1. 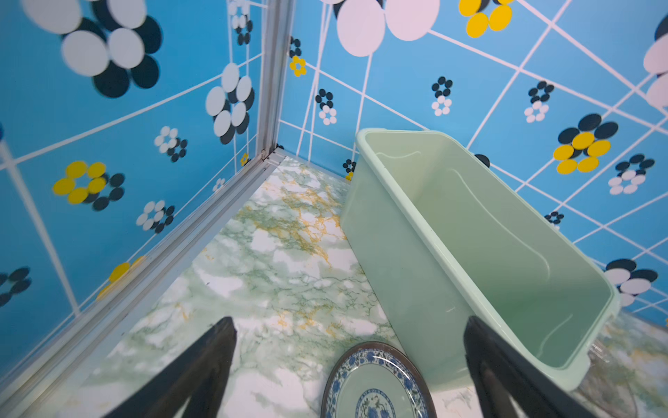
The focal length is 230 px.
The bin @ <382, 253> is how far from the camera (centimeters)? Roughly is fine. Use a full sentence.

From the viewpoint of this photo, the bin @ <382, 253> is 36 centimetres away.

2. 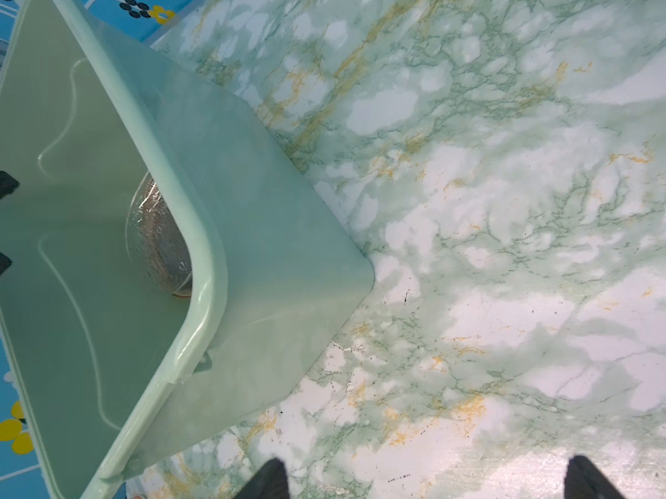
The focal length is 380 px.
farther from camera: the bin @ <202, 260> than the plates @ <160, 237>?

no

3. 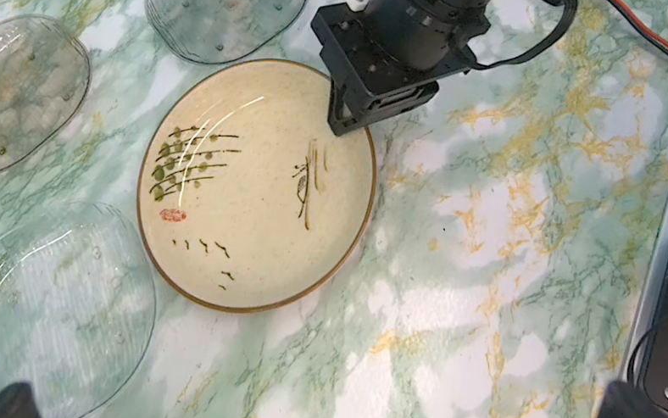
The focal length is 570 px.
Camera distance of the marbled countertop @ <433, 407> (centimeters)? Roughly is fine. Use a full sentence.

The marbled countertop @ <433, 407> lies at roughly 39 centimetres from the camera.

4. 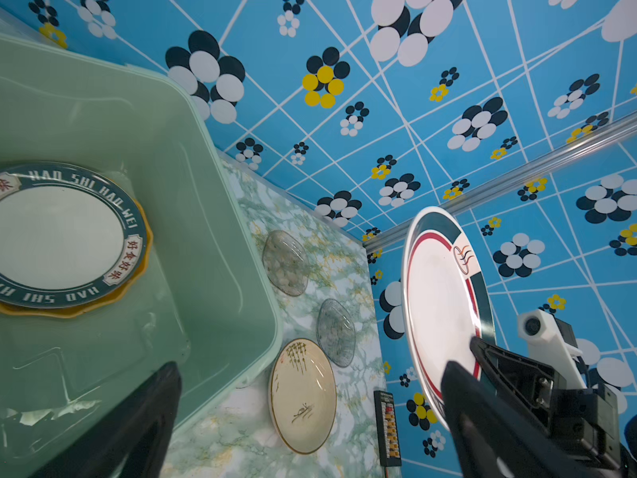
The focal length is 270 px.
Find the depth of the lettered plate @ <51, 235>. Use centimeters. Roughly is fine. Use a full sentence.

The lettered plate @ <51, 235> sits 32 centimetres from the camera.

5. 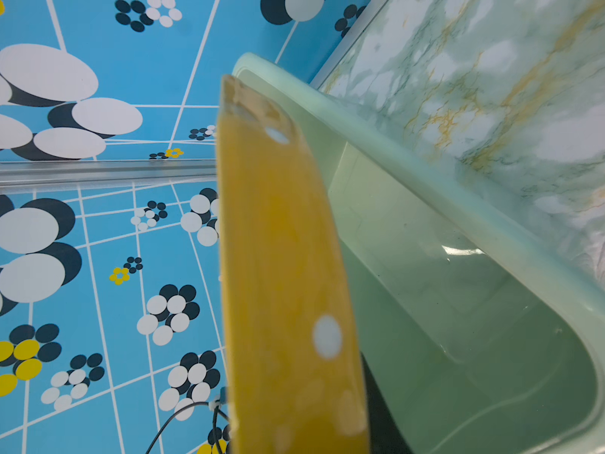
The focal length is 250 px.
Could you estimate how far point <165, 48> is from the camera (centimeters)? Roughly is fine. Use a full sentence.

Measured from the camera, point <165, 48> is 35 centimetres away.

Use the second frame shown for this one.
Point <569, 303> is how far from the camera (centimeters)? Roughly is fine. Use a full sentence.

The estimated depth of point <569, 303> from the camera is 26 centimetres.

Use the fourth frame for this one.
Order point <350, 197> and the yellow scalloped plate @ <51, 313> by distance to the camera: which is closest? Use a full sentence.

Checking point <350, 197> against the yellow scalloped plate @ <51, 313>, the one with less depth is the yellow scalloped plate @ <51, 313>.

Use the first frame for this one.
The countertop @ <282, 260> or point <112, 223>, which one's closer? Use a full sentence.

Of point <112, 223> and the countertop @ <282, 260>, nearest the camera position is point <112, 223>.

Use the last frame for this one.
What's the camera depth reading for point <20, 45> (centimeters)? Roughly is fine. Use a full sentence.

The depth of point <20, 45> is 29 centimetres.

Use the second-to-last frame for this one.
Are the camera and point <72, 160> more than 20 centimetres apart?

yes

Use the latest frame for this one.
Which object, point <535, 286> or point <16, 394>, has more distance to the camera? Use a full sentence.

Between point <535, 286> and point <16, 394>, the more distant from the lens is point <16, 394>.

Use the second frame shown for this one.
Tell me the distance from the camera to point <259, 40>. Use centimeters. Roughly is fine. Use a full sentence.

The distance between the camera and point <259, 40> comes out to 50 centimetres.

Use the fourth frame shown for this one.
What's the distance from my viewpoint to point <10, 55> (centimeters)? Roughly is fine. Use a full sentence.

Point <10, 55> has a depth from the camera of 23 centimetres.

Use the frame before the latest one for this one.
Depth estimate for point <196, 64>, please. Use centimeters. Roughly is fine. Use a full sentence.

Relative to the camera, point <196, 64> sits at a depth of 49 centimetres.

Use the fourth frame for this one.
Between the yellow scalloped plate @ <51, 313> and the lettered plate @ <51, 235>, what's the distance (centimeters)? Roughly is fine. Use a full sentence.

The lettered plate @ <51, 235> lies at a distance from the yellow scalloped plate @ <51, 313> of about 9 centimetres.

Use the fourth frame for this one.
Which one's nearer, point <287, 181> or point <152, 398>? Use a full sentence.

Between point <287, 181> and point <152, 398>, the one more in the foreground is point <152, 398>.

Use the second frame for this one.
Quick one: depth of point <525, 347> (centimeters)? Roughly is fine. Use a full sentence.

Looking through the camera, point <525, 347> is about 28 centimetres away.

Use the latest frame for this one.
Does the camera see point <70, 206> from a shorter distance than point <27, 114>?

no

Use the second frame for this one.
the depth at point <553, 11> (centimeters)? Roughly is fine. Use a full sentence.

Seen from the camera, point <553, 11> lies at a depth of 28 centimetres.

